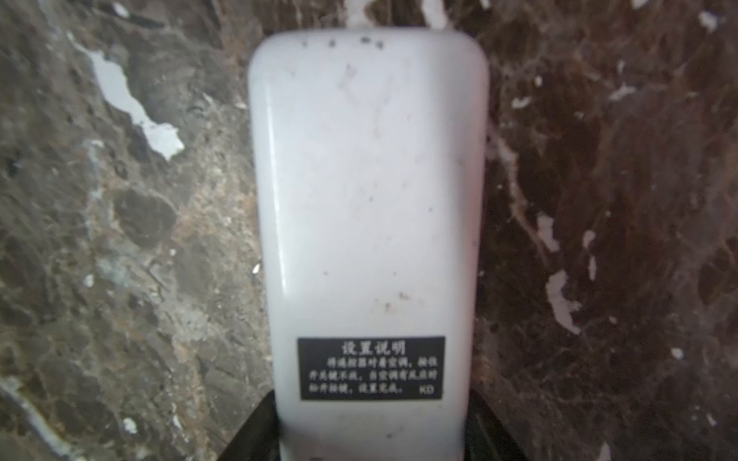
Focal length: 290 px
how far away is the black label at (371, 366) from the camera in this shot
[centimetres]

7.0

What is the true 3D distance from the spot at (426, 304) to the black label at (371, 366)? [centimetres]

2.0

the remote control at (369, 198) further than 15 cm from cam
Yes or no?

no

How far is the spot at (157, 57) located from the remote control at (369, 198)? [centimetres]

6.8

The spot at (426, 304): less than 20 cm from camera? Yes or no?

yes

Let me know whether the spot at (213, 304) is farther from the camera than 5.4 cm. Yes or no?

yes

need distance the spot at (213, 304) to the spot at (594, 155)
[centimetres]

12.0

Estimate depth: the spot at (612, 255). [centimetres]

8.8

